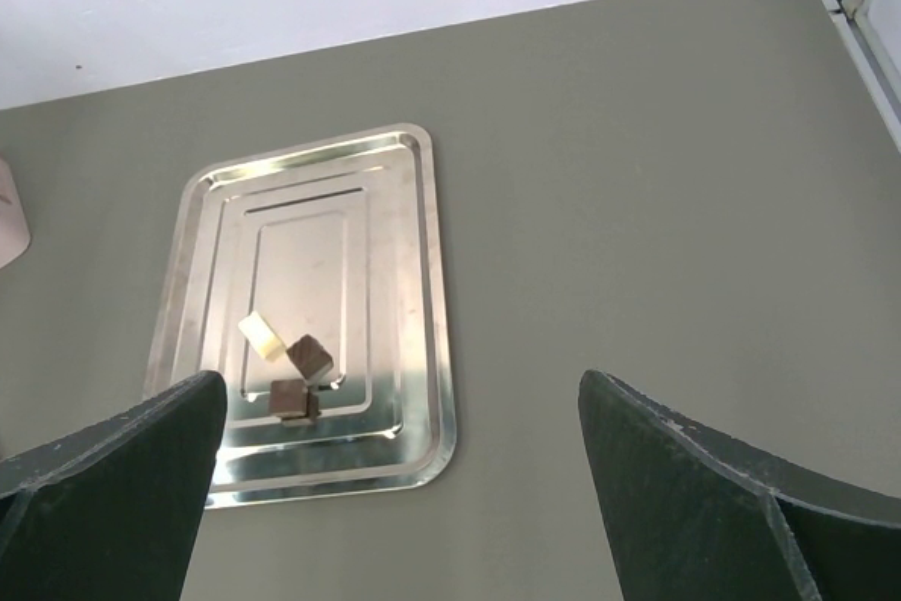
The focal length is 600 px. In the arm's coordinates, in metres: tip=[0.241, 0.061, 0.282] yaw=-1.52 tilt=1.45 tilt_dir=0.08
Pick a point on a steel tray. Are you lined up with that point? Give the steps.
Steel tray: at (316, 235)
Spot straight below the gripper: (506, 564)
Error right in the image: about -0.148 m
Error up in the image: about 0.283 m
Image right, in the arm's axes = (cos(yaw), sin(yaw)) = (cos(-1.52), sin(-1.52)) = (0.051, -0.999)
Image up, in the arm's axes = (-sin(yaw), cos(yaw)) = (0.999, 0.051)
Move = error right * image right + error up * image up = -0.148 * (0.051, -0.999) + 0.283 * (0.999, 0.051) = (0.275, 0.162) m
Target = tip + move = (0.241, 0.061) + (0.275, 0.162) = (0.516, 0.223) m
Length of the move = sqrt(0.275^2 + 0.162^2) = 0.319 m
Lined up (within 0.02 m)? 0.319 >= 0.02, so no
